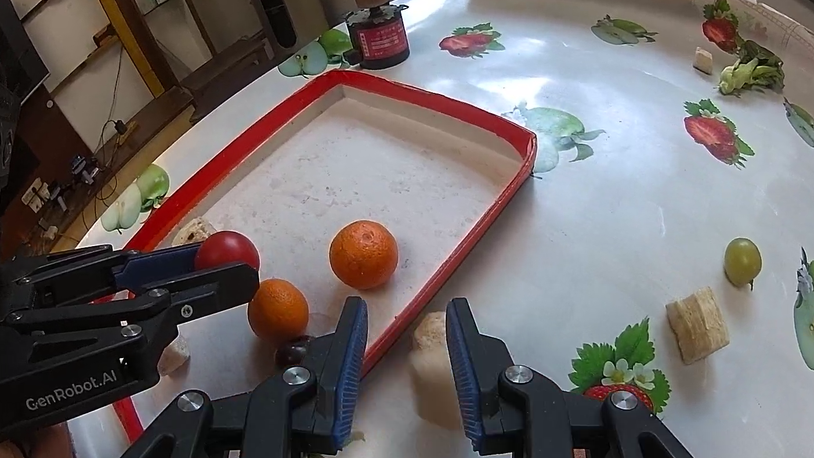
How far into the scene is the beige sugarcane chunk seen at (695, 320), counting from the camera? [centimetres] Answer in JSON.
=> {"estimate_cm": 12.3}
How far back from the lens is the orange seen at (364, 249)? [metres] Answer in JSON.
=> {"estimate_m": 0.177}
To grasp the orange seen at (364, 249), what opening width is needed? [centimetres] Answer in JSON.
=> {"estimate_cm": 3.5}
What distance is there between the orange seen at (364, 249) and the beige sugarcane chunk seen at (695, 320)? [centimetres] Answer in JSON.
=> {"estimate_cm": 17.2}
